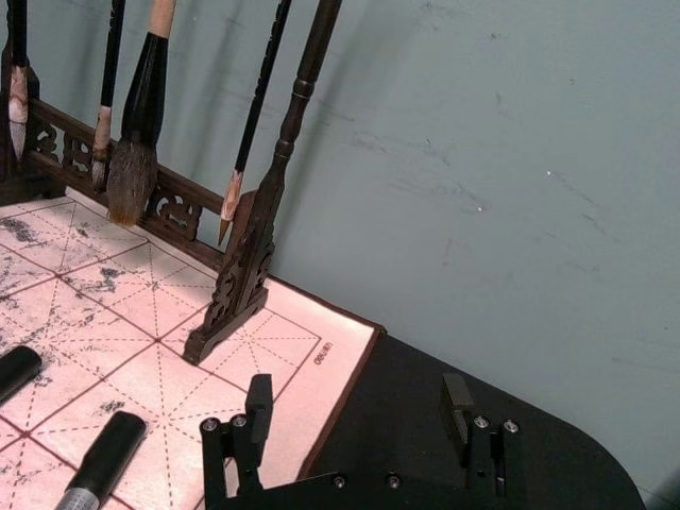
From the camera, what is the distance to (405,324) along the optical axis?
1.381 ft

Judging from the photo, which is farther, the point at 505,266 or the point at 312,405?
the point at 505,266

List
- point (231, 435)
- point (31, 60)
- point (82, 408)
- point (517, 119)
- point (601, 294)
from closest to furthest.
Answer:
1. point (231, 435)
2. point (82, 408)
3. point (517, 119)
4. point (601, 294)
5. point (31, 60)

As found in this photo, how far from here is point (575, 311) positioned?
374 millimetres

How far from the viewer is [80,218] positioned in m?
0.403

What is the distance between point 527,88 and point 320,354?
0.900 feet

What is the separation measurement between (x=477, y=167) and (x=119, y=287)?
0.316 m

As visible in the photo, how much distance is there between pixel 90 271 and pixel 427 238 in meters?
0.292

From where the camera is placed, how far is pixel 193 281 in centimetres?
38.3

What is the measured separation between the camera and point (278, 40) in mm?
245

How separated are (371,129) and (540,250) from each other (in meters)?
0.183

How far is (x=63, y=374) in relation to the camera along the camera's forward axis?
10.10 inches

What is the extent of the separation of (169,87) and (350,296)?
0.896 feet

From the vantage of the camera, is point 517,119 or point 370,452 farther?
point 517,119

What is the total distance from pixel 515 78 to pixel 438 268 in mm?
173

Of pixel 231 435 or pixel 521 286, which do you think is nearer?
pixel 231 435

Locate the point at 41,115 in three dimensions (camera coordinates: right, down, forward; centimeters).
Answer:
(-24.2, -11.5, 33.9)

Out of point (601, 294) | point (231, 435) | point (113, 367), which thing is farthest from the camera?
point (601, 294)

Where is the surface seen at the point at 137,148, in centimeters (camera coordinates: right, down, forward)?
(-13.8, -7.4, 28.6)

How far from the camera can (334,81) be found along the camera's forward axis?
36.7 centimetres

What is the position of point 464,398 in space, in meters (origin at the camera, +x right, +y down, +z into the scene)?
(0.045, 0.051, 0.148)

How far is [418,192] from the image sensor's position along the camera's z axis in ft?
1.241

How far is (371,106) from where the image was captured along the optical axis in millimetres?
366
